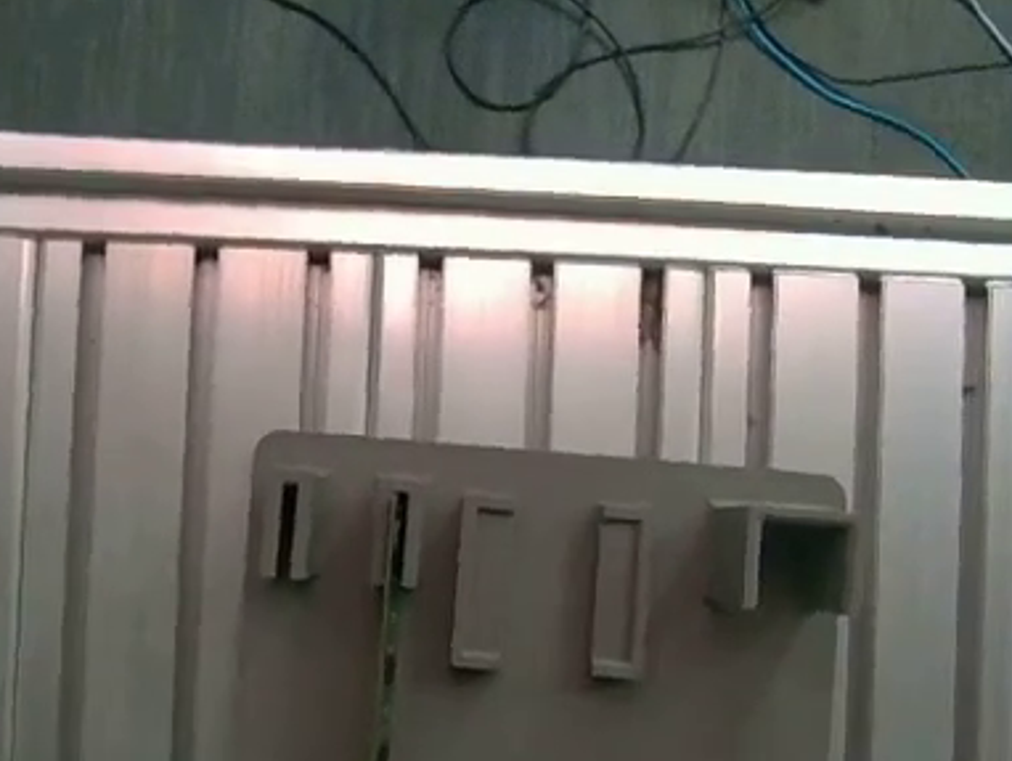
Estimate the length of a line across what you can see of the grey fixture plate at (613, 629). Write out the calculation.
Real span: about 20.5 cm
Edge pixels: (237, 705), (826, 740)
Span in the image = sqrt((826 - 237)^2 + (740 - 705)^2) = 590 px
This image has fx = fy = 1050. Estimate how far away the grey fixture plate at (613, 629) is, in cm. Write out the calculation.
Depth = focal length * real span / span in the image = 1050 * 20.5 / 590 = 36.5 cm
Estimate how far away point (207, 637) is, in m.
0.366
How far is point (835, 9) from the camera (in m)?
1.229
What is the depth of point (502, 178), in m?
0.373
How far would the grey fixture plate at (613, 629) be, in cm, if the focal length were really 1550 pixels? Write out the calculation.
Depth = focal length * real span / span in the image = 1550 * 20.5 / 590 = 53.9 cm
